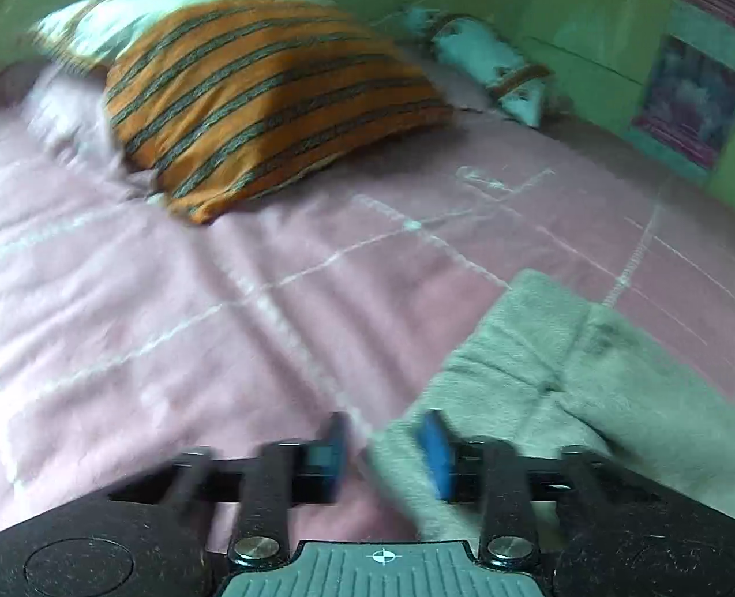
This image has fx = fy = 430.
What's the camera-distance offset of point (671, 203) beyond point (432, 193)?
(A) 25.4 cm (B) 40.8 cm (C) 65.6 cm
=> A
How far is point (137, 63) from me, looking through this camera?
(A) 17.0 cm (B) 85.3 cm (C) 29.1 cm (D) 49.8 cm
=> C
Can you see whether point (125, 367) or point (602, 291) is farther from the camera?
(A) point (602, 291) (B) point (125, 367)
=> A
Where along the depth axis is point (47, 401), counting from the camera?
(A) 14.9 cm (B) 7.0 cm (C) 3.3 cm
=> A
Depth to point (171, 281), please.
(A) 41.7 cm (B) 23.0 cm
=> B
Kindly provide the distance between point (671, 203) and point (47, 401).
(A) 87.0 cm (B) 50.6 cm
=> A
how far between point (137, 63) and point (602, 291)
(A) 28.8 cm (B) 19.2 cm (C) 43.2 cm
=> C
